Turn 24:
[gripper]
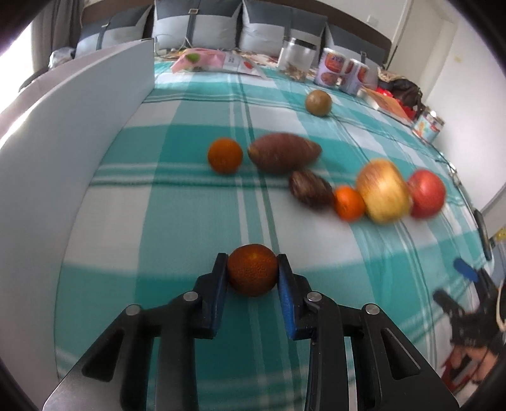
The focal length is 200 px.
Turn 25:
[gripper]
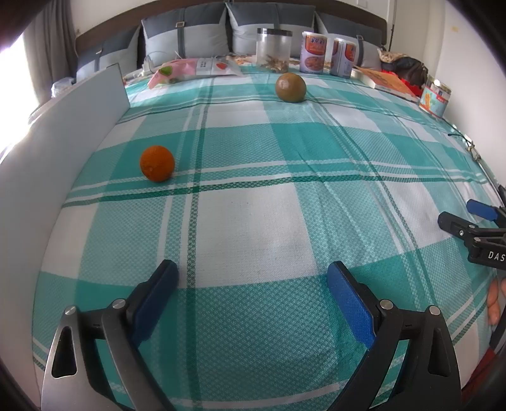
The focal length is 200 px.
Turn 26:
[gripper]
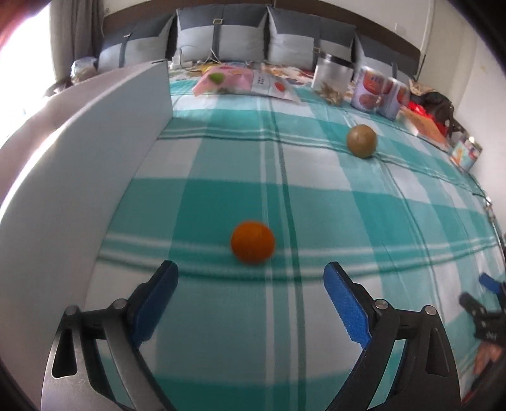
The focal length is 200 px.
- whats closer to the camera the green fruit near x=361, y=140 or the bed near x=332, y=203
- The bed.
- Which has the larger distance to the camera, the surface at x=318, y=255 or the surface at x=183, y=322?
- The surface at x=318, y=255.
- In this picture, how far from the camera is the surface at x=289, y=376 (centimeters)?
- 9.5 cm.
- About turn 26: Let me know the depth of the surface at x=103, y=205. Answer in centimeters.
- 14.1 cm.
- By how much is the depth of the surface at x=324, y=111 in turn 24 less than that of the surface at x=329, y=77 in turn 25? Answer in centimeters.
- 10.7 cm.
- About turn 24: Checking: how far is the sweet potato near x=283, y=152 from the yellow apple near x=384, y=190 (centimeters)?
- 9.8 cm.
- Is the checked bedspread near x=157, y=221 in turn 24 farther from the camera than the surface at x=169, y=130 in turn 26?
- No.
